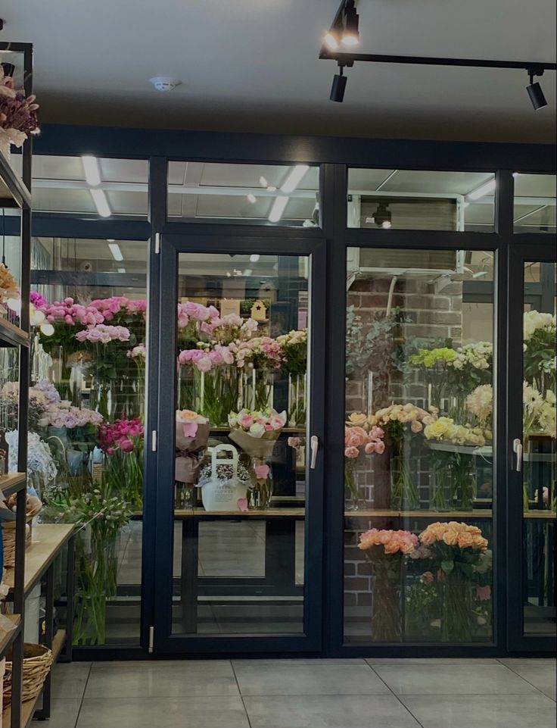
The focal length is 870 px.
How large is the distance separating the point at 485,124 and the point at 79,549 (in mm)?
2767

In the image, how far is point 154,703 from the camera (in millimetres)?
3312

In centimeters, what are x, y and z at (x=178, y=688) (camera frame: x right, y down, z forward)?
(-40, 130, 349)

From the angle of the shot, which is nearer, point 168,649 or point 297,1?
point 297,1

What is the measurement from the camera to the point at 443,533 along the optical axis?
403cm

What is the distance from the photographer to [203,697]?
3385 mm

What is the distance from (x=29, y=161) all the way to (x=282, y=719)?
211 cm

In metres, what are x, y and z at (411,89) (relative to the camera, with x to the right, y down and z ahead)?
(0.57, -1.18, 3.76)

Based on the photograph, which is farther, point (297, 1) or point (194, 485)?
point (194, 485)

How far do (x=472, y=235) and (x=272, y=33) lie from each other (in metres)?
1.39

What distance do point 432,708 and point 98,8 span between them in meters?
2.83

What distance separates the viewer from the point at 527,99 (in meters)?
3.89

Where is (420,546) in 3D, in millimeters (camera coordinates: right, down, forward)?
(656, 843, 4031)

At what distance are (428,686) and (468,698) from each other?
0.61 ft

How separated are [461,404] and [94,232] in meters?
1.85

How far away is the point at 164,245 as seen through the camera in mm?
3898

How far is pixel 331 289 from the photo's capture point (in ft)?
13.1

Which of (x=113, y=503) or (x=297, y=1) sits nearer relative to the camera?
(x=297, y=1)

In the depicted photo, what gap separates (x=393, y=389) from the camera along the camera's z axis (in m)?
4.02

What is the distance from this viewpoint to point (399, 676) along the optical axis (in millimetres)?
3693

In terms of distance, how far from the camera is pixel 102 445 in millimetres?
3891
